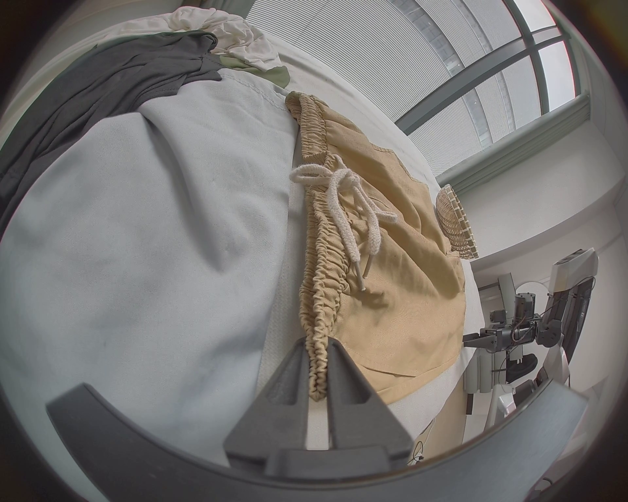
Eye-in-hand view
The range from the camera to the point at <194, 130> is 0.08 meters.
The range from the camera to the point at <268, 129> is 0.14 meters.
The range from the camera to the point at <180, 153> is 0.07 meters.
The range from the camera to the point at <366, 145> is 0.18 meters.
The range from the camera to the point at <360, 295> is 0.12 meters.
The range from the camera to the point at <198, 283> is 0.07 meters.
